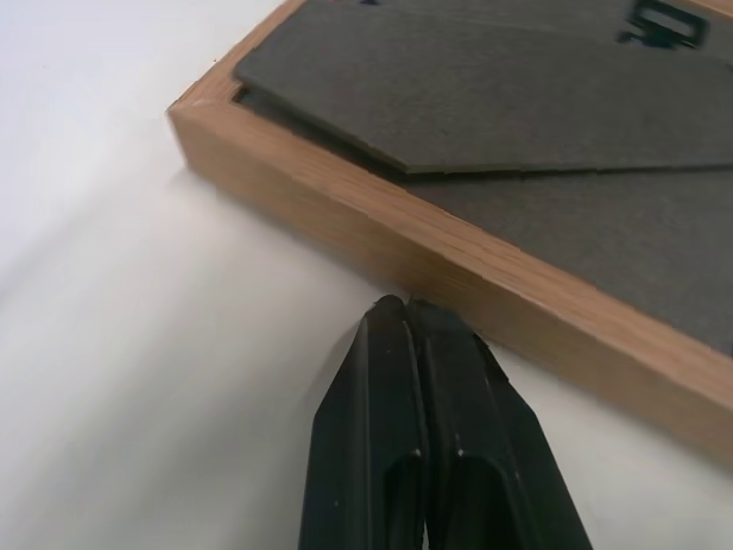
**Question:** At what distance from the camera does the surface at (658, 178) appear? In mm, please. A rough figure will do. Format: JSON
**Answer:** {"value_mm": 102}

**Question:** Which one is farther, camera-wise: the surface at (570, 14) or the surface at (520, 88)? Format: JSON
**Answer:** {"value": "surface at (570, 14)"}

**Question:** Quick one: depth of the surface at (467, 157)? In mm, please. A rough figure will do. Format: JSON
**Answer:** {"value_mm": 92}

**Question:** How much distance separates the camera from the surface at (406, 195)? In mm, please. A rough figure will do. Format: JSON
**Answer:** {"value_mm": 89}

